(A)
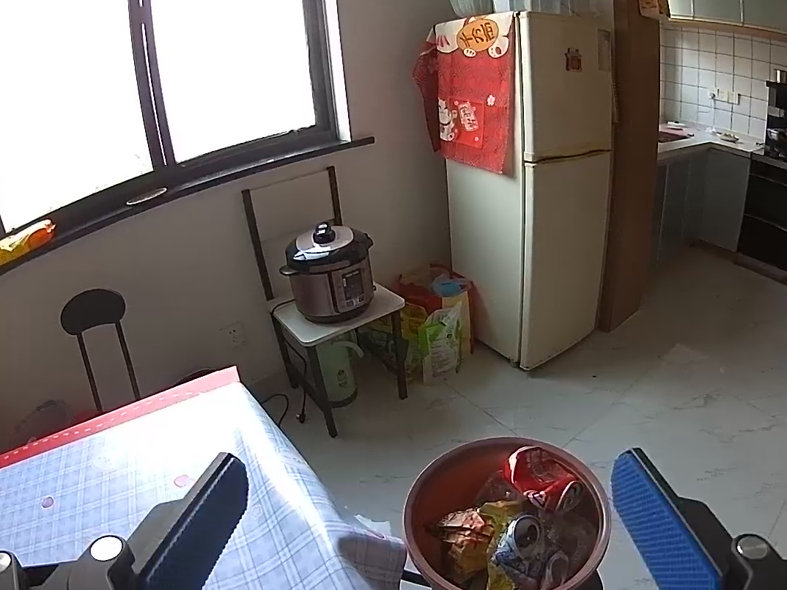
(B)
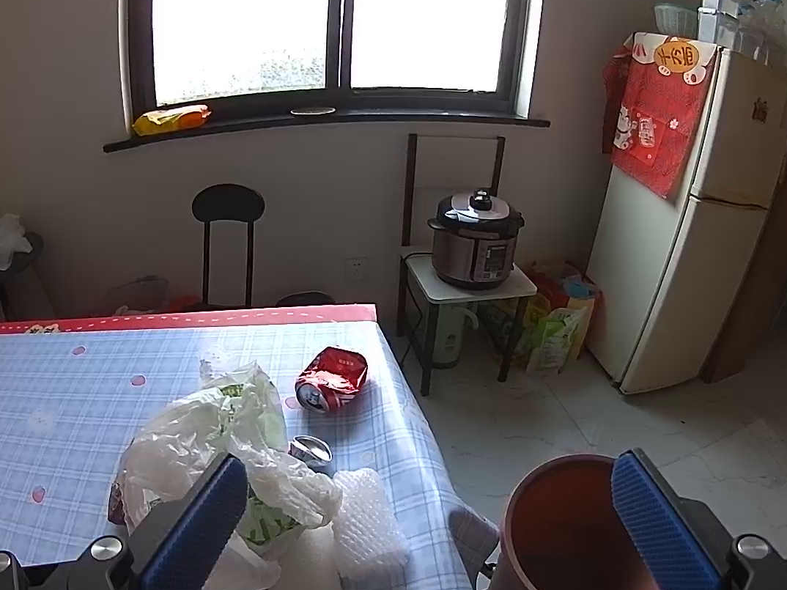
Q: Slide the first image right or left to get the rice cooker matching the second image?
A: right
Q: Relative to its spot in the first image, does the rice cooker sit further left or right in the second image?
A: right
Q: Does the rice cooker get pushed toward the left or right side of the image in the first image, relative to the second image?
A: left
